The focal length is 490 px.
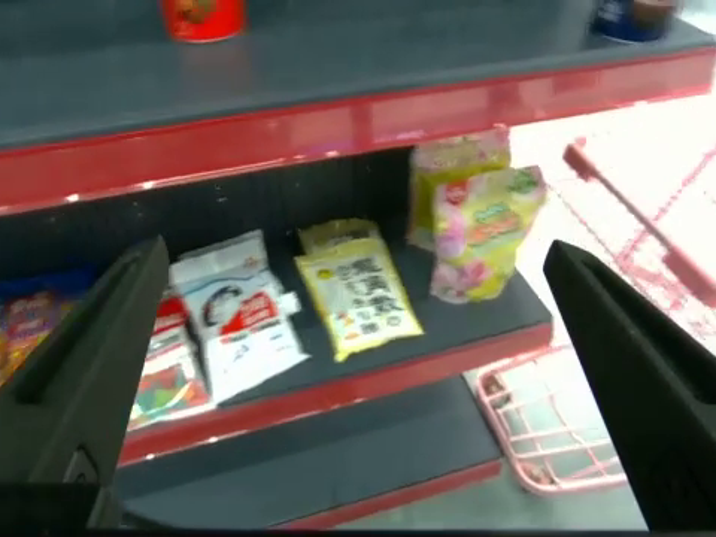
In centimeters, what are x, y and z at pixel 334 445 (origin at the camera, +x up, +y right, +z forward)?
(-35.9, -4.9, 98.6)

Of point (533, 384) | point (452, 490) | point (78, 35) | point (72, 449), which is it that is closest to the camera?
point (72, 449)

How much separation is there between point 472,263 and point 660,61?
33.6 centimetres

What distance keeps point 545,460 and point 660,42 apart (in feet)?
2.742

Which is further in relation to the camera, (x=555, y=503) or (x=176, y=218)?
(x=555, y=503)

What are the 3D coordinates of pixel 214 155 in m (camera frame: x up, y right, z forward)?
(0.079, -0.102, 0.339)

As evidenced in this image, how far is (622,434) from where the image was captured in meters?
0.099

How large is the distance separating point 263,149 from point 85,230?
0.472 meters

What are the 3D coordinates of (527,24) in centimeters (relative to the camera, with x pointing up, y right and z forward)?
(21.0, 14.4, 43.6)

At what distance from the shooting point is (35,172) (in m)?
0.306

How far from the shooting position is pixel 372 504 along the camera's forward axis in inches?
37.30

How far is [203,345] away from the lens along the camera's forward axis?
64.5 cm

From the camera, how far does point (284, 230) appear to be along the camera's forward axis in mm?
820

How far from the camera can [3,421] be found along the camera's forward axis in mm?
70

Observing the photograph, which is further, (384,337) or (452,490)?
(452,490)

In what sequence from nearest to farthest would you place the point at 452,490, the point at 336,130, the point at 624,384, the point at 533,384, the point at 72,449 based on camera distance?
the point at 72,449, the point at 624,384, the point at 336,130, the point at 452,490, the point at 533,384

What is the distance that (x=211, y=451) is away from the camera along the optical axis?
957 mm

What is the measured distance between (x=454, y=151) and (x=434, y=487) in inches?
25.99

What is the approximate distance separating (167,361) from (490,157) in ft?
1.801

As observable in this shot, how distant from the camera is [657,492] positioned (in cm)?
8.9

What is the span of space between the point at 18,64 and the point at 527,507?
3.708 ft

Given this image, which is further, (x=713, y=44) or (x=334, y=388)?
(x=334, y=388)

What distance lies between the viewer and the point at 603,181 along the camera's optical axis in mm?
659
